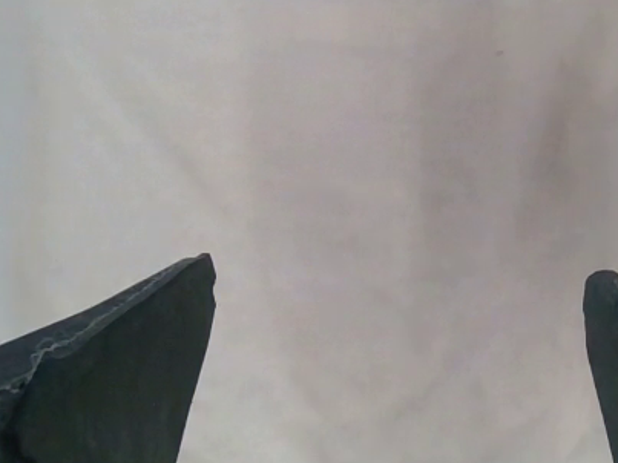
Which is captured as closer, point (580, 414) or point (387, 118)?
point (580, 414)

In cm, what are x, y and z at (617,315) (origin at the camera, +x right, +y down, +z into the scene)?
(5.8, 1.6, 11.9)

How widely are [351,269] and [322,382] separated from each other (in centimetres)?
5.5

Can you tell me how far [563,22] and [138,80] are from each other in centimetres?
21.6

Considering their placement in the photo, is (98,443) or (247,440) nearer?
(98,443)

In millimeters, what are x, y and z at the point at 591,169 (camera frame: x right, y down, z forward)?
(113, -25, 251)

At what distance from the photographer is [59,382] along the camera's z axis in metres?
0.09

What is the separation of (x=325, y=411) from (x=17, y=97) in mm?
249

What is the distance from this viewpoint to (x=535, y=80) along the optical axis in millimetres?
261

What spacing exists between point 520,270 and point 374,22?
0.13 meters

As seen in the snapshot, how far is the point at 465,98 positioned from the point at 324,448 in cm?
17.2

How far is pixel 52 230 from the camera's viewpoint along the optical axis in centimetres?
38.8

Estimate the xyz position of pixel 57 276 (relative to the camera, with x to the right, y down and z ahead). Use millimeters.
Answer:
(-135, 24, 387)

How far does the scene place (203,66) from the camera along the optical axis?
1.109 feet

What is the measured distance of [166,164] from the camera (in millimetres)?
350

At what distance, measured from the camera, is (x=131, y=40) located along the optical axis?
35.9 centimetres

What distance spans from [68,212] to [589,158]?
0.28 metres

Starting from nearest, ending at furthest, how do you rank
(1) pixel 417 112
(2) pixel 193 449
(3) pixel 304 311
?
(1) pixel 417 112, (3) pixel 304 311, (2) pixel 193 449

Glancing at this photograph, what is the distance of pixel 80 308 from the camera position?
1.248ft

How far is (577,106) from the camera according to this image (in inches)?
9.96

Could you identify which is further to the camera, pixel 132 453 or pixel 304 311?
pixel 304 311

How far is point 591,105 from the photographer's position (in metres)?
0.25

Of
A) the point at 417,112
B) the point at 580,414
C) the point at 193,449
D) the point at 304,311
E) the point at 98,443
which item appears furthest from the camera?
the point at 193,449
